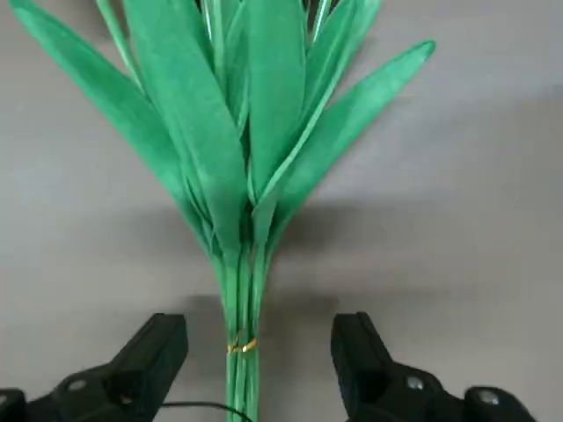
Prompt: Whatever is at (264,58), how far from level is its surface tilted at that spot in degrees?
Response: about 38°

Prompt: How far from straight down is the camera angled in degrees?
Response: about 6°

